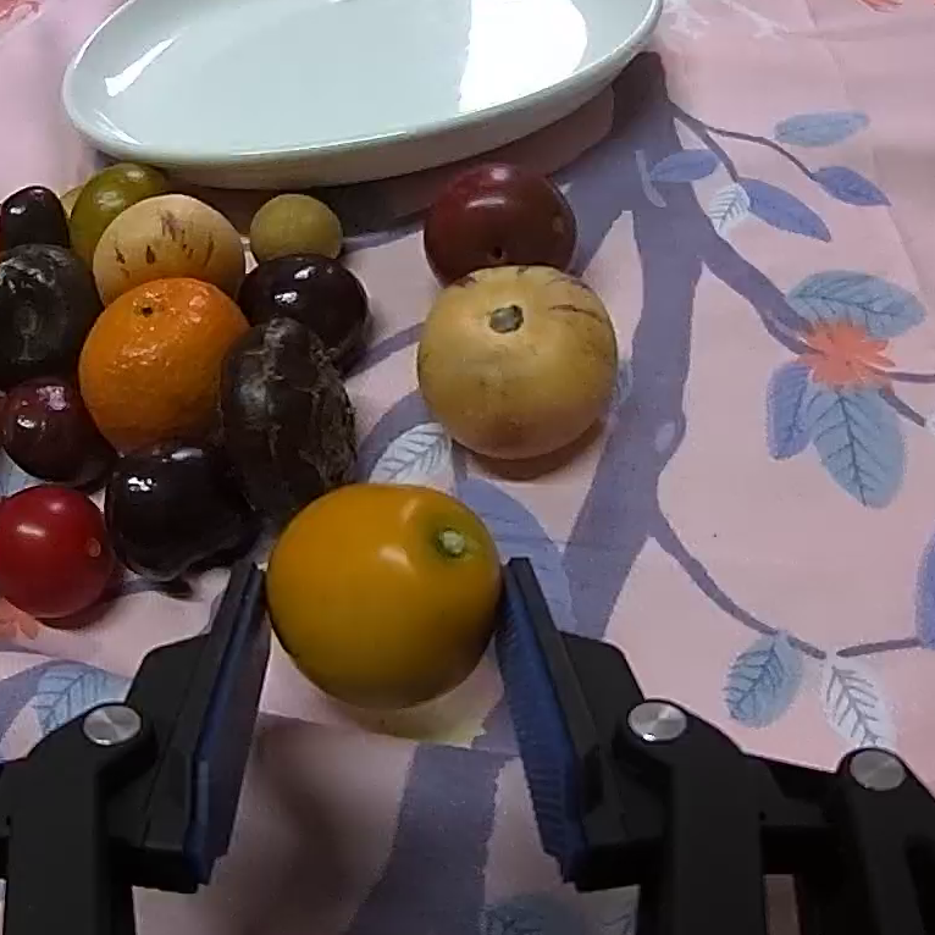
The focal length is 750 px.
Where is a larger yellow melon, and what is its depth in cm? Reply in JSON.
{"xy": [516, 361], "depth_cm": 15.7}
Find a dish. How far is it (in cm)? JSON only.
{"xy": [361, 48], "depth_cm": 30.7}
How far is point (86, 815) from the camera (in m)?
0.059
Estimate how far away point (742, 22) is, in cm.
28.5
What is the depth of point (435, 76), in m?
0.281
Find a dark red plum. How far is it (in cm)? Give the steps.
Pixel: (502, 225)
Endpoints: (423, 230), (572, 210)
Size in pixels = √((572 − 423)² + (230 − 210)²) = 150 px
True size ≈ 3.9 cm
Depth = focal length × true size ÷ size in pixels = 750 × 3.9 ÷ 150 = 19.5 cm
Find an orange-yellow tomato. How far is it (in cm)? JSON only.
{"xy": [386, 591], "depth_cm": 10.4}
